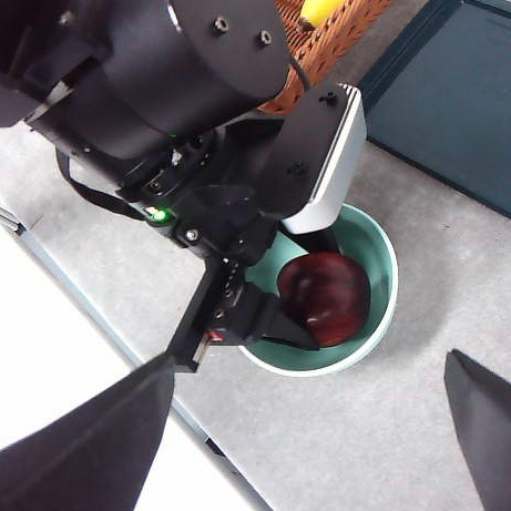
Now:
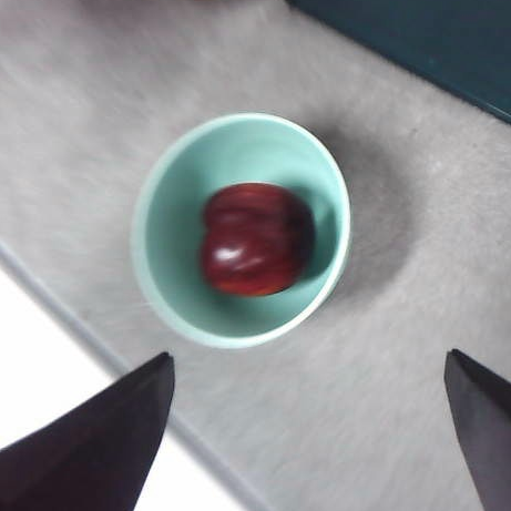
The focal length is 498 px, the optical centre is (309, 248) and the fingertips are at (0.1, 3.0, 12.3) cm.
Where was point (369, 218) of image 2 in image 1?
[409, 292]
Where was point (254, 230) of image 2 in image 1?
[323, 290]
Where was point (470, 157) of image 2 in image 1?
[493, 249]
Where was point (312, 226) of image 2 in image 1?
[366, 293]
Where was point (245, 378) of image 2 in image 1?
[295, 423]
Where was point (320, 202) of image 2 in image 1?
[376, 273]
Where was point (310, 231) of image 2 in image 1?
[365, 296]
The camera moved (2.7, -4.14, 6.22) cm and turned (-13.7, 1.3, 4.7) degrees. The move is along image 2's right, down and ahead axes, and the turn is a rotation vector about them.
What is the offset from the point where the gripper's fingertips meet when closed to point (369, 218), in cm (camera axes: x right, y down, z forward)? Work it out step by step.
Match in image 1: (409, 292)
Lens distortion: small
Corrected for the turn = (409, 292) rotated by (13.7, -1.3, -4.7) degrees = (397, 164)
Shift in y = 164 - 218 = -54 px
Pixels from centre = 164 - 248 = -84 px
Depth = (focal length · move down - pixels from centre · move ahead) / shift = (498 · (-4.14) - (-84) · 6.22) / (-54) = (-2061.72 - (-522.48)) / (-54) = -1539.24 / (-54) = 28.5 cm
Right of the camera = (x - centre x) · depth / focal length = (369 - 309) · 28.5 / 498 = 3.4 cm
Down from the camera = (y - centre y) · depth / focal length = (218 - 248) · 28.5 / 498 = -1.7 cm
From the fingertips = (right, down, depth) - fingertips = (3.4, -1.7, 28.5) - (0.1, 3.0, 12.3) = (3.3, -4.7, 16.2) cm
Between the fingers? no
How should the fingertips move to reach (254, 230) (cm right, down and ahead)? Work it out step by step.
Match in image 1: (323, 290)
Lens distortion: small
Corrected for the turn = (323, 290) rotated by (13.7, -1.3, -4.7) degrees = (310, 169)
Shift in y = 169 - 230 = -61 px
Pixels from centre = 169 - 248 = -79 px
Depth = (focal length · move down - pixels from centre · move ahead) / shift = (498 · (-4.14) - (-79) · 6.22) / (-61) = (-2061.72 - (-491.38)) / (-61) = -1570.34 / (-61) = 25.7 cm
Right of the camera = (x - centre x) · depth / focal length = (254 - 309) · 25.7 / 498 = -2.8 cm
Down from the camera = (y - centre y) · depth / focal length = (230 - 248) · 25.7 / 498 = -0.9 cm
From the fingertips = (right, down, depth) - fingertips = (-2.8, -0.9, 25.7) - (0.1, 3.0, 12.3) = (-2.9, -3.9, 13.4) cm
Between the fingers? no
